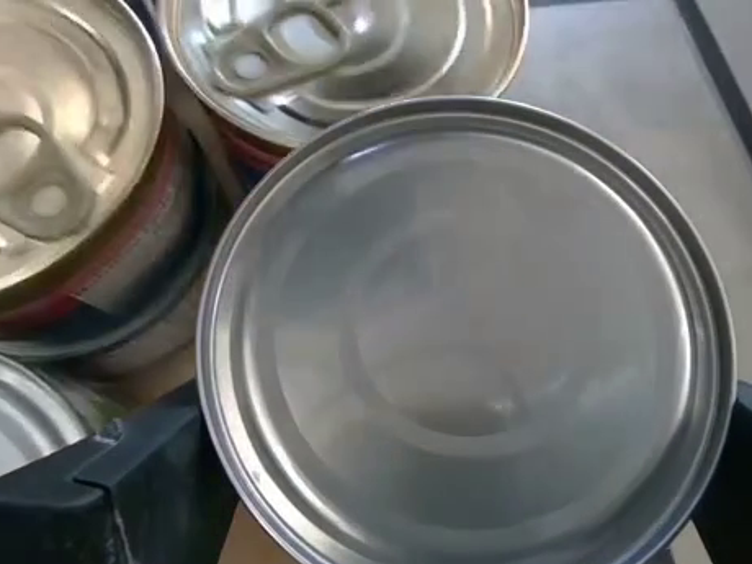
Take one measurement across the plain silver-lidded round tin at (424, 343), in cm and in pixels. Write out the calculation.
Physical size ≈ 8.1 cm
Edges: (198, 343), (731, 343)
Apparent size = 731 − 198 = 533 px
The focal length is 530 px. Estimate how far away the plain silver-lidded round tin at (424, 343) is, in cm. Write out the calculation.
Depth = focal length × physical size / apparent size = 530 × 8.1 / 533 = 8.1 cm
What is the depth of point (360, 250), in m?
0.08
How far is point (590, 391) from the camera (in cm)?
8.1
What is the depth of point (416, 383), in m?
0.08
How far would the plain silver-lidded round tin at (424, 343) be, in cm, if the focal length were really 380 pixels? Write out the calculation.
Depth = focal length × physical size / apparent size = 380 × 8.1 / 533 = 5.8 cm
